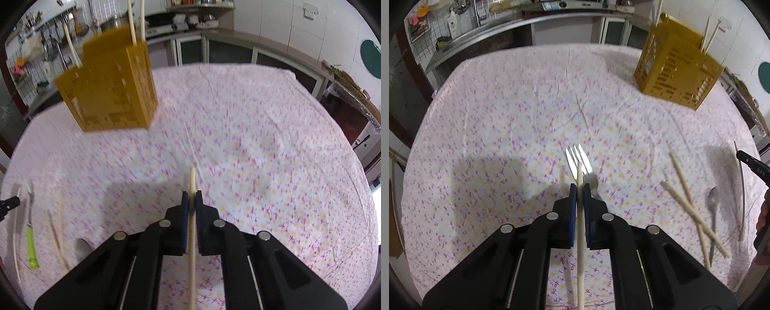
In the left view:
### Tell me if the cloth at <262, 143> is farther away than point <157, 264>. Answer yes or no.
Yes.

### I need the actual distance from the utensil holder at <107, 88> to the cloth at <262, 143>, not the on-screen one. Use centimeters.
About 23.4 centimeters, straight-line.

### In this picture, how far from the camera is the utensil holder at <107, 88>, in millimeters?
Roughly 165 millimeters.

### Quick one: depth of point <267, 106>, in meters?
Point <267, 106> sits about 0.243 meters away.

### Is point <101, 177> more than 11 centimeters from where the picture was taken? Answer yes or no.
Yes.

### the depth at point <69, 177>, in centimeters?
About 17.7 centimeters from the camera.

